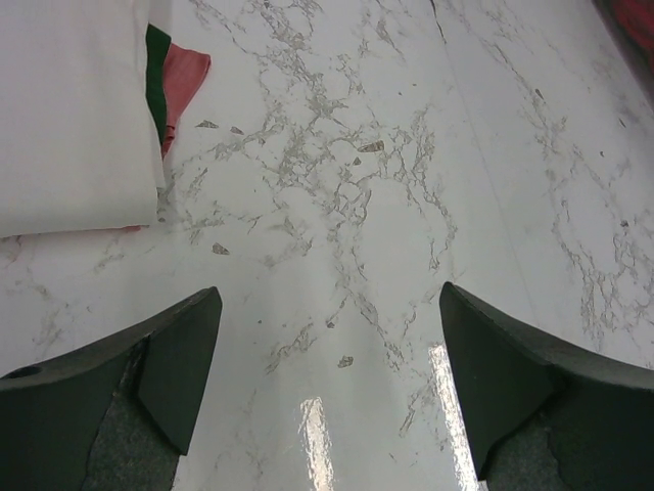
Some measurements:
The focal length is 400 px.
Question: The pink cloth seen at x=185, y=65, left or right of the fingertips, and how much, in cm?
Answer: 10.1 cm left

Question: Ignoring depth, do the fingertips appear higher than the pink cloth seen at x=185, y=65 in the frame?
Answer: no

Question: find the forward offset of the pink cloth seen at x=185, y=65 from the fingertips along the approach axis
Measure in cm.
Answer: 19.6 cm

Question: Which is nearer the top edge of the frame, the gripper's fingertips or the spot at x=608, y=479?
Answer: the gripper's fingertips

